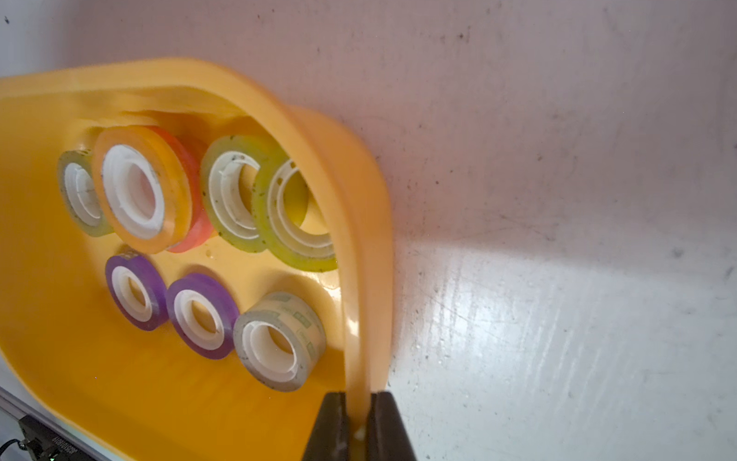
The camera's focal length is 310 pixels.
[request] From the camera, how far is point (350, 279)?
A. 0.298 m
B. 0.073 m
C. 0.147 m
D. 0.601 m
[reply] B.
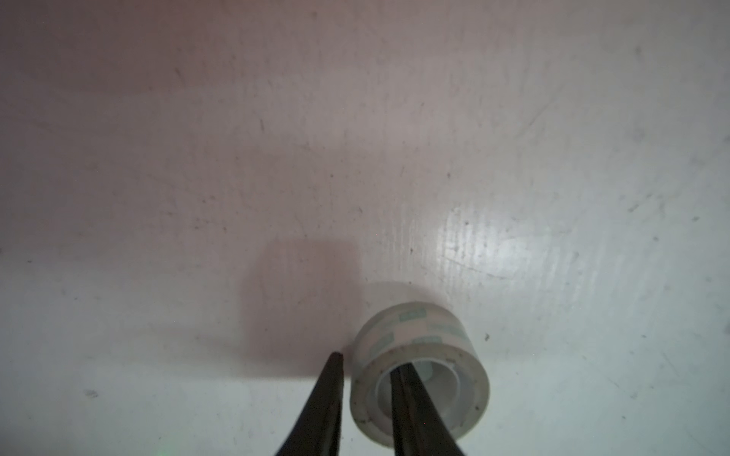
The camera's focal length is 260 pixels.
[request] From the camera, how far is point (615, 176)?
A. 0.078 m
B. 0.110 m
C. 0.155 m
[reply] A.
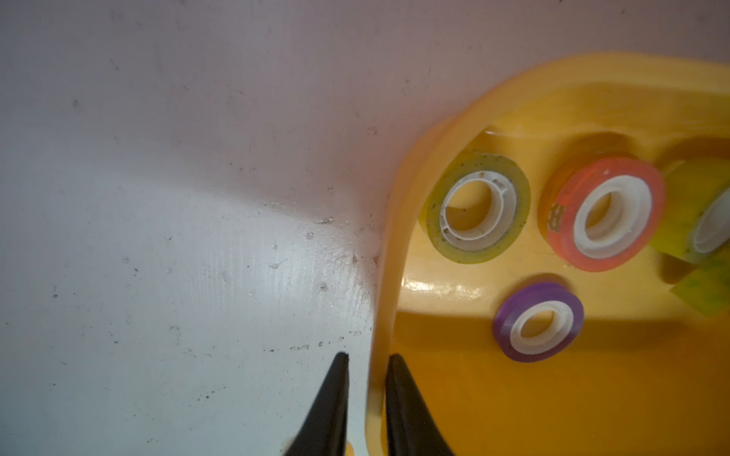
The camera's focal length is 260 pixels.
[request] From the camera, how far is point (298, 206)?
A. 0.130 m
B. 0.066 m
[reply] A.
